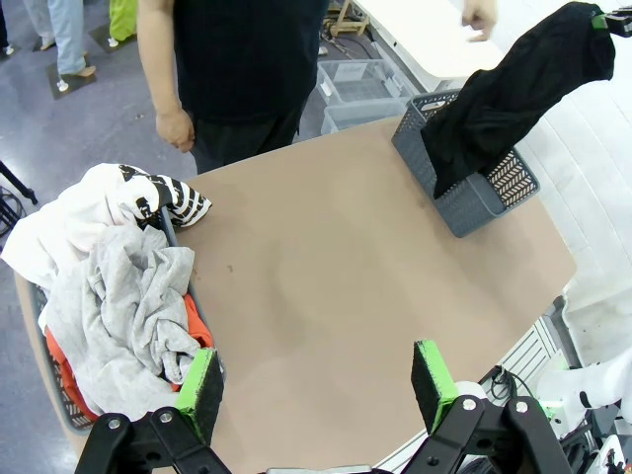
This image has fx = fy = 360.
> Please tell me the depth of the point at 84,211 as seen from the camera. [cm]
42.1 cm
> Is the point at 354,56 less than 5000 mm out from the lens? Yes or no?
yes
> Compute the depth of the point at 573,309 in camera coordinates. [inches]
66.3 in
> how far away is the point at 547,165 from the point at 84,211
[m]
2.082 m
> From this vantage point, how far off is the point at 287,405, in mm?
510 mm
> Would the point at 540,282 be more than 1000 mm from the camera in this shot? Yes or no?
no
